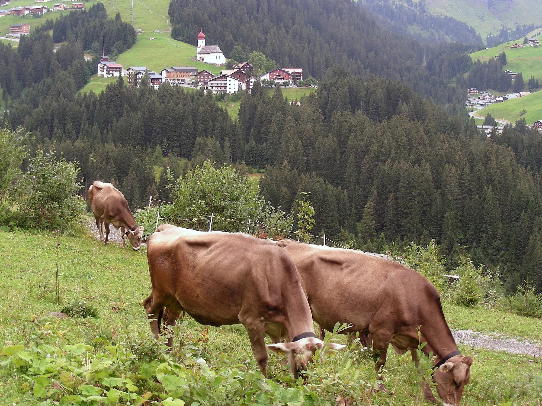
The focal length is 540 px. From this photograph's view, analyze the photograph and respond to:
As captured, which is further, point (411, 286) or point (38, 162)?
point (38, 162)

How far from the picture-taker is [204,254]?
832 cm

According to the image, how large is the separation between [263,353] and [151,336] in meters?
1.86

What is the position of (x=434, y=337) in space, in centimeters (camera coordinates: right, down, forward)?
(263, 216, 871)

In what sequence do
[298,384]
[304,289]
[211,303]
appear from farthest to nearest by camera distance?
[304,289], [211,303], [298,384]

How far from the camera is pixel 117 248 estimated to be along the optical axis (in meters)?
20.9

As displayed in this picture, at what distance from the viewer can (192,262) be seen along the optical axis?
8.36 m

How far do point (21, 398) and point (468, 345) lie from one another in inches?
512

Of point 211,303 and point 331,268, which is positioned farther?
point 331,268

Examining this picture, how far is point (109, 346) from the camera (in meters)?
6.36

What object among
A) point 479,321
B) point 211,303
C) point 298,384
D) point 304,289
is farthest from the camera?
point 479,321

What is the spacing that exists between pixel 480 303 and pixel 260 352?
19061 millimetres

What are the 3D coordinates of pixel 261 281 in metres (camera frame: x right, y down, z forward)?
(-0.14, 1.10, 7.59)

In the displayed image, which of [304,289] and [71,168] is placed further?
[71,168]

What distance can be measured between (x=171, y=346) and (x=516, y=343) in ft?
40.3

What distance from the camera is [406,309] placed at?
8785mm

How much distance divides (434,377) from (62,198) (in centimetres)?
1689

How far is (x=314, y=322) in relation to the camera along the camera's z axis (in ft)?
35.2

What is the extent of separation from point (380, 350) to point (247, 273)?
2.80m

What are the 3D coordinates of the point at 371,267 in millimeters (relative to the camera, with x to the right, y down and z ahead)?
(1753, 1117, 9404)

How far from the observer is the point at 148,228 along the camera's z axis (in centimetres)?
2564

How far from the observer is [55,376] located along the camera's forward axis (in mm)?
5849

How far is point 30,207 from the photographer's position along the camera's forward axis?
20.5 meters
